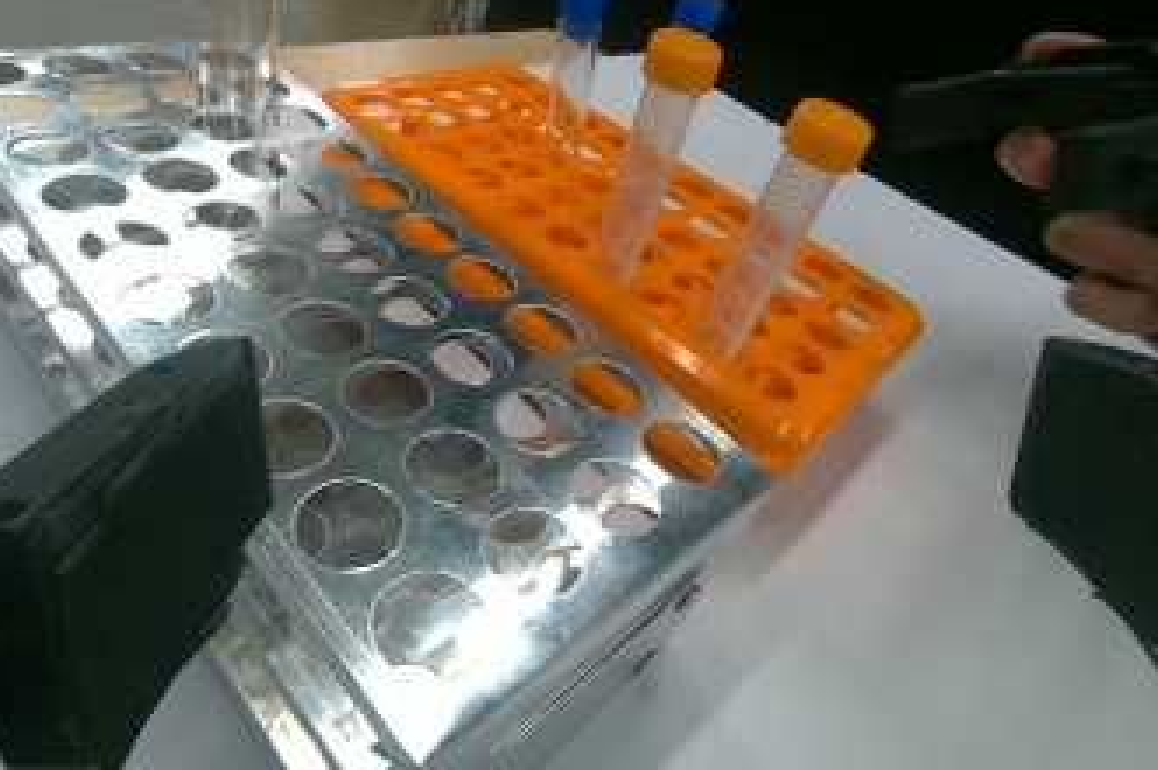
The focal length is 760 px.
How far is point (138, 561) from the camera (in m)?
0.06
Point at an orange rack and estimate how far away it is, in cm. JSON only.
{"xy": [453, 120], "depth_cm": 33.7}
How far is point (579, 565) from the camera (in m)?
0.14
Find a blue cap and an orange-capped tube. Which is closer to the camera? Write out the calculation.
Blue cap: at (697, 12), depth: about 27.7 cm
Orange-capped tube: at (680, 61), depth: about 20.8 cm
Comparison: 20.8 < 27.7
Closer to the camera: orange-capped tube
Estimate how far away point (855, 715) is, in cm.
21.3
